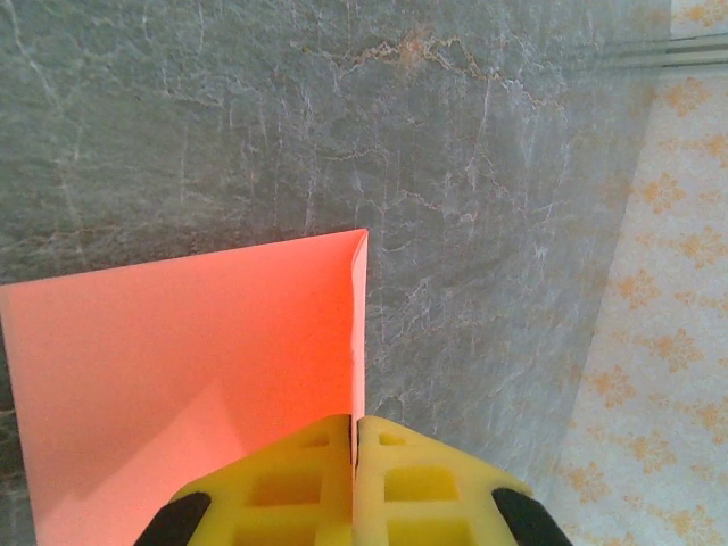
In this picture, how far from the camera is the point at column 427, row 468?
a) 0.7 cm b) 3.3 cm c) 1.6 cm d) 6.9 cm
d
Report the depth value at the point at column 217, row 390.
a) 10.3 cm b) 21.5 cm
a
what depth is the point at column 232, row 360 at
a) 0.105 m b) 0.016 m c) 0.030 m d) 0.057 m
a
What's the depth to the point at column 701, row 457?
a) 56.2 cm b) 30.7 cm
a
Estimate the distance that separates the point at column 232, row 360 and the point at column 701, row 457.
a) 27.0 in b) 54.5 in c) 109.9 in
a
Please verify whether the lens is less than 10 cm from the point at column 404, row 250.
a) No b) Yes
a
